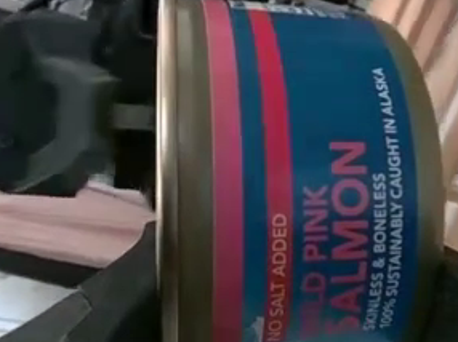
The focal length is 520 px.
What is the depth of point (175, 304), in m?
0.076
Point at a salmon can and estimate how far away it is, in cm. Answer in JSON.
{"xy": [298, 194], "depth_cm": 7.6}
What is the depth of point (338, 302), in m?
0.080
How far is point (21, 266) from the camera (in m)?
3.388
